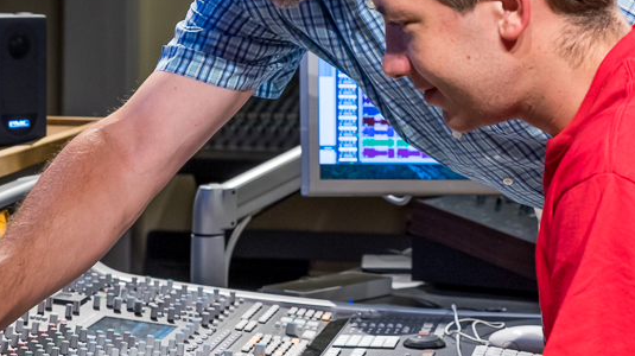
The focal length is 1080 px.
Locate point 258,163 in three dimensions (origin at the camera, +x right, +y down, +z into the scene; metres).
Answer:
(-0.17, -0.04, 3.19)

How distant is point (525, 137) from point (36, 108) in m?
0.87

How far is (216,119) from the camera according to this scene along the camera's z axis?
1607mm

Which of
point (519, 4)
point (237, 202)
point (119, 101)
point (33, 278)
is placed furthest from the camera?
point (119, 101)

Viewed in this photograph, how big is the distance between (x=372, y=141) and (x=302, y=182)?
0.53ft

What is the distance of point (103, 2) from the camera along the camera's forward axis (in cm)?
315

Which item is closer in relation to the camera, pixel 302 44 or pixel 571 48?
pixel 571 48

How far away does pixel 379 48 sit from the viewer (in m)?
1.43

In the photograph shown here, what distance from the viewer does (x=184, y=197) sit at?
12.3 feet

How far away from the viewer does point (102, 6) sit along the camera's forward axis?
10.4ft

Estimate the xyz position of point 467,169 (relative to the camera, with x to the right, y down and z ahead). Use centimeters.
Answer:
(21, -1, 156)

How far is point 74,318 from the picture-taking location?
147 centimetres

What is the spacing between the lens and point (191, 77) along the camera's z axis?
156cm

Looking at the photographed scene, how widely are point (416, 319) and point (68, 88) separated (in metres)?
1.91

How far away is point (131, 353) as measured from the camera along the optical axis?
132 cm

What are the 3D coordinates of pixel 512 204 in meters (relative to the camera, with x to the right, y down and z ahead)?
(0.36, 0.05, 2.03)

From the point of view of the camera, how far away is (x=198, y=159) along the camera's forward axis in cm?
316

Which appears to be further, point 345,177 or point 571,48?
point 345,177

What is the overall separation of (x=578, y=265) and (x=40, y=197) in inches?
35.6

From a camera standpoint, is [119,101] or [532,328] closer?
[532,328]

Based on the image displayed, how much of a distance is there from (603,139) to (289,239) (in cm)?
274

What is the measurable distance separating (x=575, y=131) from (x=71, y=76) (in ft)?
8.39

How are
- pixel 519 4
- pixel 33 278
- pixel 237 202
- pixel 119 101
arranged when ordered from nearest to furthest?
pixel 519 4
pixel 33 278
pixel 237 202
pixel 119 101
